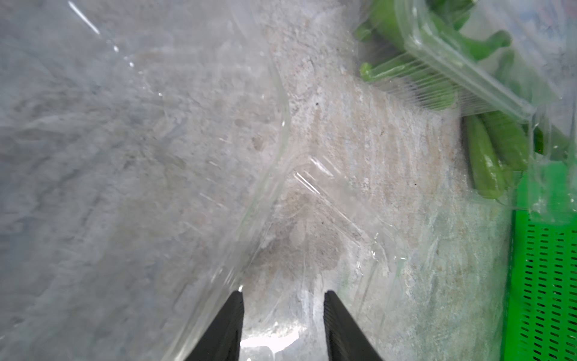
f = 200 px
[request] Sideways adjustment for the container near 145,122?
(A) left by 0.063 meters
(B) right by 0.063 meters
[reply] (A)
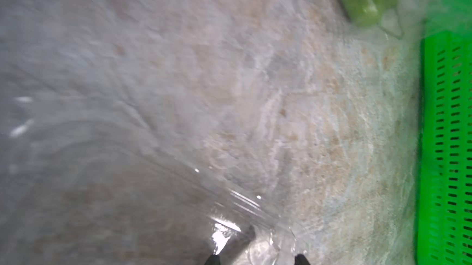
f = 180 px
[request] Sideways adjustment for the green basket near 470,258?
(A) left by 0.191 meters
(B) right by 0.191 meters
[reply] (B)
